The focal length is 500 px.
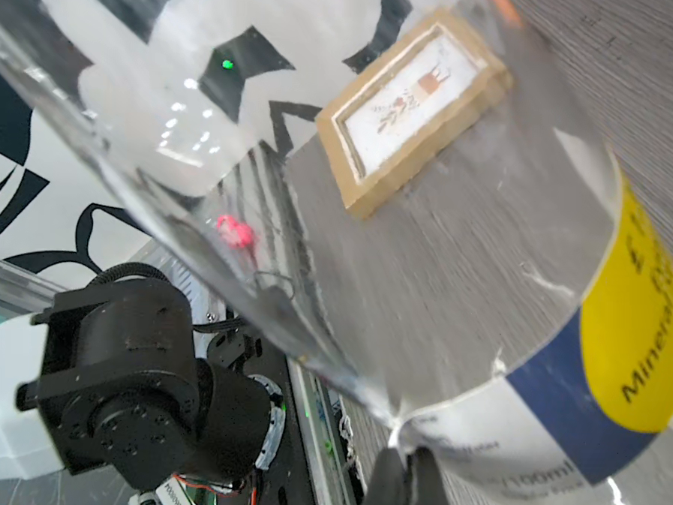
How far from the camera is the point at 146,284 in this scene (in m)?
0.319

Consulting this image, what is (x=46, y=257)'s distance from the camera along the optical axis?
0.621 metres

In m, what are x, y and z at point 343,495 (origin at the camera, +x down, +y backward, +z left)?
(0.132, -0.322, -0.007)

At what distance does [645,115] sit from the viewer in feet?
0.901

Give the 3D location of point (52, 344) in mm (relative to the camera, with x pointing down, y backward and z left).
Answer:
(41, -294, 143)

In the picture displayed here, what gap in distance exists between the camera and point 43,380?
27.3cm

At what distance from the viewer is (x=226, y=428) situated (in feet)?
1.111

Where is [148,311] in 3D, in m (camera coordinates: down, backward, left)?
(0.027, -0.301, 0.099)

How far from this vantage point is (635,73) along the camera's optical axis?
0.290 m

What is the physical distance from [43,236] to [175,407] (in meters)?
0.399

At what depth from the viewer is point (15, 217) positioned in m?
0.581

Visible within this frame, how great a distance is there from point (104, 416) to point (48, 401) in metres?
0.025

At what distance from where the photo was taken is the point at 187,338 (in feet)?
1.010

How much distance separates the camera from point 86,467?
0.298m

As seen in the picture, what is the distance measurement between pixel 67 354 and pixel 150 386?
0.165 ft
